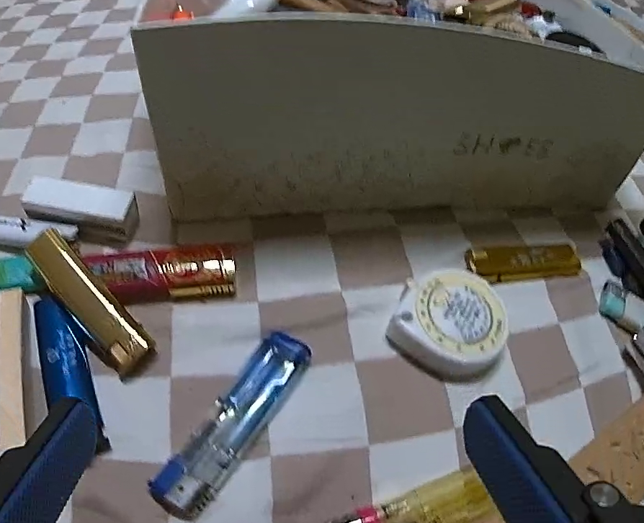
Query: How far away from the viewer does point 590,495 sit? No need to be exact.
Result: 6 cm
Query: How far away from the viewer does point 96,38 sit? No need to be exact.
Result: 35 cm
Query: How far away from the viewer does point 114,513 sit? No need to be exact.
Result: 13 cm
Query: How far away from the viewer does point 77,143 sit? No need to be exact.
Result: 26 cm
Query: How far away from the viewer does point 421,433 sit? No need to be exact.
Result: 17 cm
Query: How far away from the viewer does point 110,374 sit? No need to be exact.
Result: 17 cm
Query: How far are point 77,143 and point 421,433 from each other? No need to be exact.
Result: 27 cm
